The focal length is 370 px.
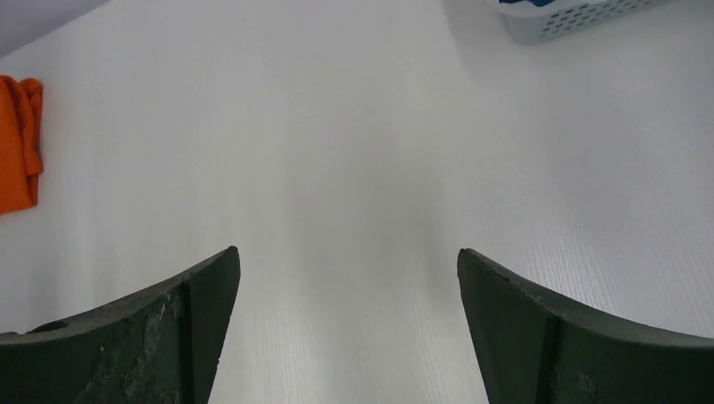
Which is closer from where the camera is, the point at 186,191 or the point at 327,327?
the point at 327,327

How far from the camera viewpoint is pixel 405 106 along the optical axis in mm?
382

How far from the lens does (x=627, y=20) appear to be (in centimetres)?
32.7

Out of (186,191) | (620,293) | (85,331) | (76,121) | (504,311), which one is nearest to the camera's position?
(85,331)

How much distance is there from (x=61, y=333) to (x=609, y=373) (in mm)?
96

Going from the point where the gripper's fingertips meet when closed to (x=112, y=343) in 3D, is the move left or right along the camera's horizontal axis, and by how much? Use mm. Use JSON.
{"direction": "left", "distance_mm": 43}

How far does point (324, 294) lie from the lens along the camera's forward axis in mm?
375

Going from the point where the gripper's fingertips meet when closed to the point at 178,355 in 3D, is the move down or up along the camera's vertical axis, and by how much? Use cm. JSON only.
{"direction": "down", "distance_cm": 1.9}

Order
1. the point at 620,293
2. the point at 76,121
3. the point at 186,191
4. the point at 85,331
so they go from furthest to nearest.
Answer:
the point at 76,121 → the point at 186,191 → the point at 620,293 → the point at 85,331

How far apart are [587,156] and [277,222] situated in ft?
1.022

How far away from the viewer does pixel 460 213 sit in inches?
13.59

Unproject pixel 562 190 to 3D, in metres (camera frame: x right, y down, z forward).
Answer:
(0.181, -0.012, 0.320)

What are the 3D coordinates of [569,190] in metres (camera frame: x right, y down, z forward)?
(0.187, -0.012, 0.318)

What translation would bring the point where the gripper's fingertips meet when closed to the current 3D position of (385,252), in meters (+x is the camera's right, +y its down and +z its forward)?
(0.032, 0.027, 0.213)

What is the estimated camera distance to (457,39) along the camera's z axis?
14.83 inches

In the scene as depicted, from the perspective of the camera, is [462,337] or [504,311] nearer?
[504,311]

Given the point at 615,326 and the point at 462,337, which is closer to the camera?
the point at 615,326

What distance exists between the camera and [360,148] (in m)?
0.390

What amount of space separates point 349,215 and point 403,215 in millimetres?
57

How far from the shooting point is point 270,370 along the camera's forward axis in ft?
1.246

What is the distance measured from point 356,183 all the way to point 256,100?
0.572ft

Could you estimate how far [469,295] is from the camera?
5.21 inches

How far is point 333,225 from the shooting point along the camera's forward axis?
385 mm

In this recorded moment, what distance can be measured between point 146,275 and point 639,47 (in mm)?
583

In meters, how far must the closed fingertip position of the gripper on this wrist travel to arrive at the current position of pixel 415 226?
0.216

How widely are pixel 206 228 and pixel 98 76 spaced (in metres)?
0.339

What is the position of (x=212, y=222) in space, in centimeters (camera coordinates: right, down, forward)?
(-17.4, 2.2, 43.6)
